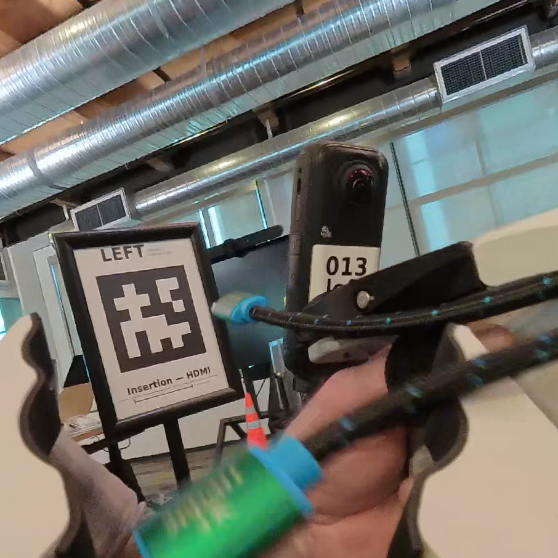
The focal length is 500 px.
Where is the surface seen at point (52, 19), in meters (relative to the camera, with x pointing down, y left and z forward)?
(-1.654, 1.531, 3.547)

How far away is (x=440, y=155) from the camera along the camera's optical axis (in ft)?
17.80

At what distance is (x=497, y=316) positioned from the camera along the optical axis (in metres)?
0.15

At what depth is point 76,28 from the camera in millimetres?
2978

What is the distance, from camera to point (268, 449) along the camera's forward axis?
8.8cm

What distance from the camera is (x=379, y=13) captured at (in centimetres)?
335.1

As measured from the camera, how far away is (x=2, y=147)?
4425 millimetres

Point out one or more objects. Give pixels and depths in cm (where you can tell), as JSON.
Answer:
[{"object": "green plug", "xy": [219, 526], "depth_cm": 7.7}, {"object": "cable strands", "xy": [545, 283]}, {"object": "framed marker sign", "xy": [142, 315], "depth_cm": 76.5}]

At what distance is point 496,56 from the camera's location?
443.5 cm

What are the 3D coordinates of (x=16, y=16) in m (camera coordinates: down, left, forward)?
(-1.629, 1.723, 3.441)

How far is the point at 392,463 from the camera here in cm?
17.4
